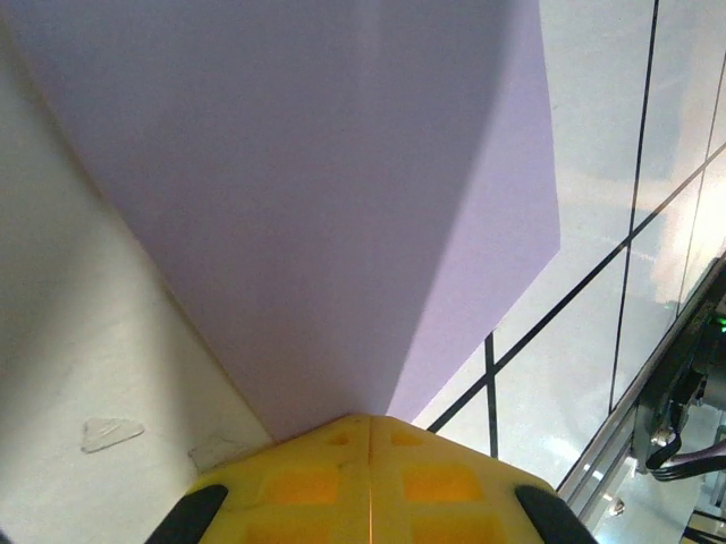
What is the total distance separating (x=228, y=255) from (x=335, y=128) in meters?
0.026

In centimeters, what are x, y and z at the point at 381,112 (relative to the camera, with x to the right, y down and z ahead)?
(0.4, -2.7, 7.6)

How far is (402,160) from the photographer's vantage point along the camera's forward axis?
0.082 m

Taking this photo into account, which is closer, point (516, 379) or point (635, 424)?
point (516, 379)

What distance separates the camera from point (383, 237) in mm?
84

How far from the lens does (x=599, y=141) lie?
13.8cm

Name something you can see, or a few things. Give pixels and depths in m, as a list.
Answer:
- paper [319,193]: 0.072 m

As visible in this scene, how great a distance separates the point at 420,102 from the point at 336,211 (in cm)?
2.7

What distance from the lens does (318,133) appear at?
6.9cm

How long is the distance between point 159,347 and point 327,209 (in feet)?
0.107

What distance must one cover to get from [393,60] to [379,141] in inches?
0.52

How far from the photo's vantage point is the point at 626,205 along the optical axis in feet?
0.552

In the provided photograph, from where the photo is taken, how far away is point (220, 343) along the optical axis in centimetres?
6.6

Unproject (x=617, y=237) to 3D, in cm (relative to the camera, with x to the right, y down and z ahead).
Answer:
(9.8, -1.4, 17.0)

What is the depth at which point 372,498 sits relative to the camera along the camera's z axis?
6.3 cm

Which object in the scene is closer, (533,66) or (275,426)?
(275,426)

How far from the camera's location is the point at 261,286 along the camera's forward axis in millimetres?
68
